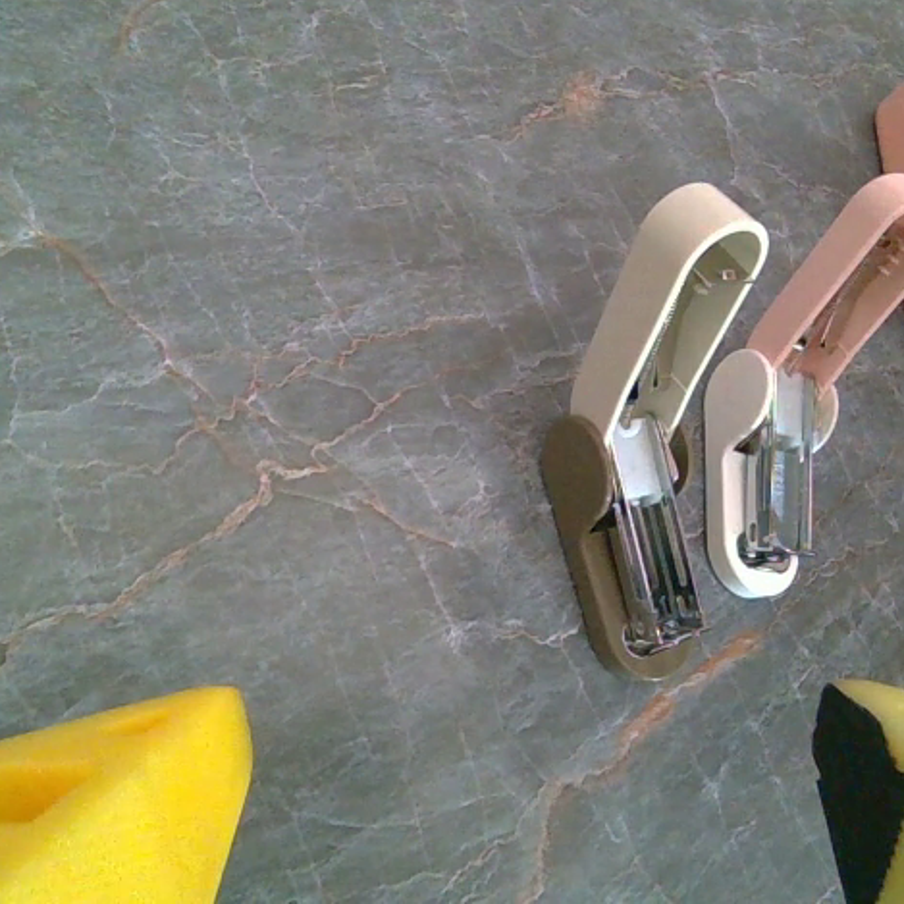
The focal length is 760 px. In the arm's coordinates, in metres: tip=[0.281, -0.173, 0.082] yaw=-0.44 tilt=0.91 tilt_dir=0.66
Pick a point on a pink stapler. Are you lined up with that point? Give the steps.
Pink stapler: at (785, 432)
Going straight down, the gripper lands at: (356, 716)
Error right in the picture ≈ 0.110 m
Error up in the picture ≈ 0.073 m
Picture right, in the arm's axes = (cos(yaw), sin(yaw)) = (cos(-0.44), sin(-0.44)) = (0.905, -0.426)
Picture up, in the arm's axes = (-sin(yaw), cos(yaw)) = (0.426, 0.905)
Move = error right × picture right + error up × picture up = 0.110 × (0.905, -0.426) + 0.073 × (0.426, 0.905) = (0.131, 0.019) m
Goal = tip + move = (0.281, -0.173) + (0.131, 0.019) = (0.412, -0.154) m
Length of the move = √(0.131² + 0.019²) = 0.132 m
Lined up (within 0.02 m)? 0.132 ≥ 0.02, so no
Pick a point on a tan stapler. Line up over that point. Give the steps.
Tan stapler: at (642, 500)
Going straight down, the gripper lands at: (356, 716)
Error right in the picture ≈ 0.058 m
Error up in the picture ≈ 0.047 m
Picture right, in the arm's axes = (cos(yaw), sin(yaw)) = (cos(-0.44), sin(-0.44)) = (0.905, -0.426)
Picture up, in the arm's axes = (-sin(yaw), cos(yaw)) = (0.426, 0.905)
Move = error right × picture right + error up × picture up = 0.058 × (0.905, -0.426) + 0.047 × (0.426, 0.905) = (0.073, 0.018) m
Goal = tip + move = (0.281, -0.173) + (0.073, 0.018) = (0.354, -0.155) m
Length of the move = √(0.073² + 0.018²) = 0.075 m
Lined up before the move (within 0.02 m)? 0.075 ≥ 0.02, so no
